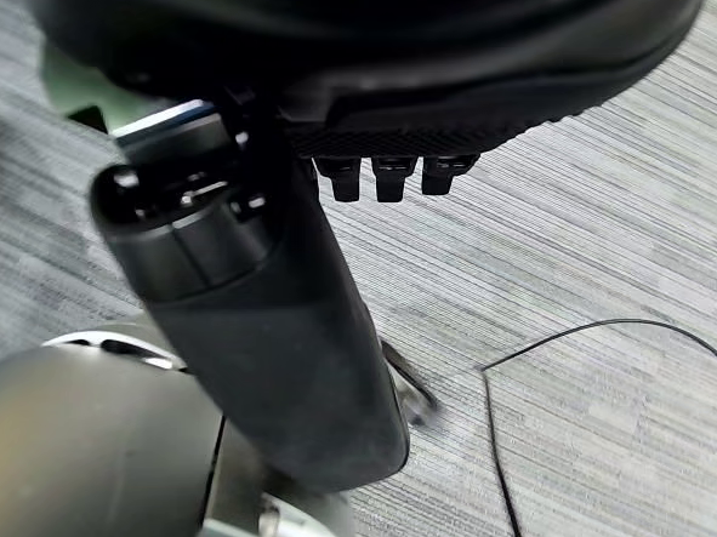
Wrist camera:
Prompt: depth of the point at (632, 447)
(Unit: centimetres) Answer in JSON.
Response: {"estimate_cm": 61.3}

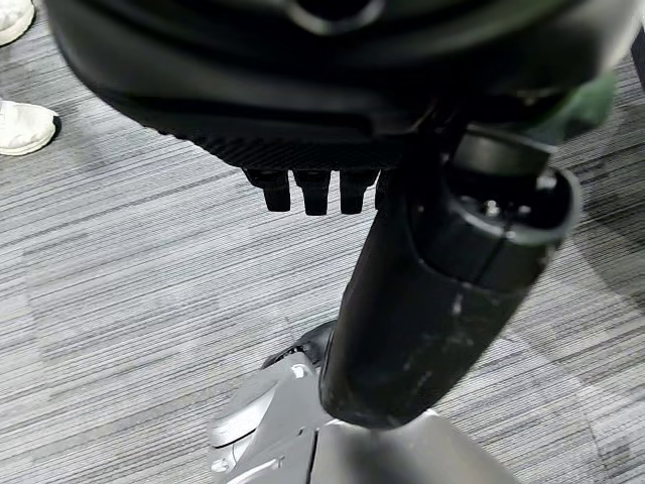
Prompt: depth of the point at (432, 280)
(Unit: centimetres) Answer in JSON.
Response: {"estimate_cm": 6.5}

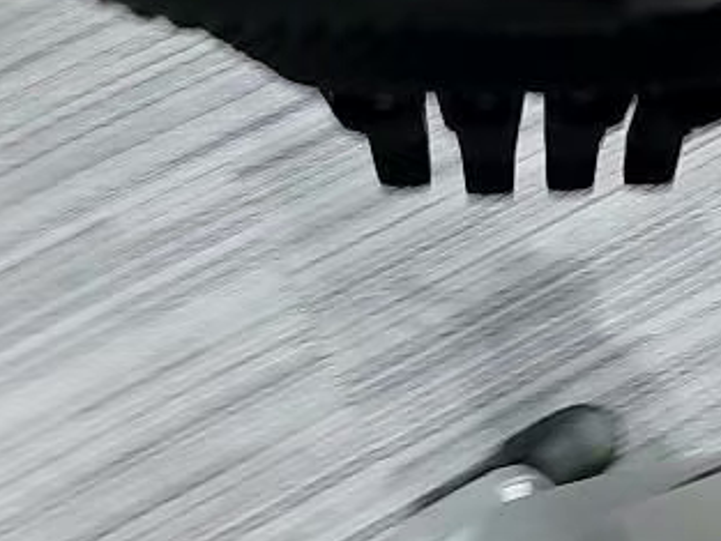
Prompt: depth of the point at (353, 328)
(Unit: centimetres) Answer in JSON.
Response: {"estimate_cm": 62.2}

